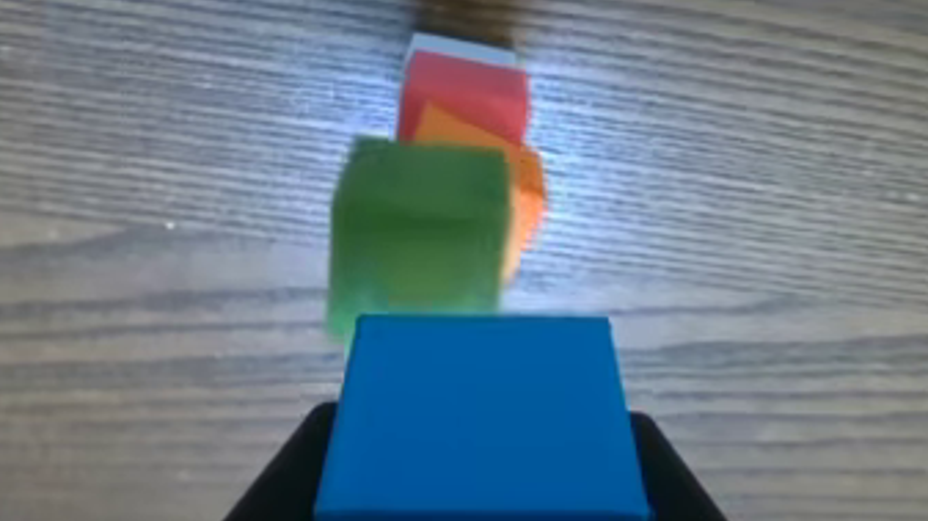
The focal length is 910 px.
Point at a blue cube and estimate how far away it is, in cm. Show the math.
Position in the image: (480, 516)
Opposite edges: (318, 493), (642, 493)
Apparent span = 642 − 318 = 324 px
Actual span ≈ 2.5 cm
Depth = focal length × actual span / apparent span = 910 × 2.5 / 324 = 7.0 cm
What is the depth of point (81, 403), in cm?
26.3
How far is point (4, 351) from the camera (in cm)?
25.7
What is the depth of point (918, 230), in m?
0.241
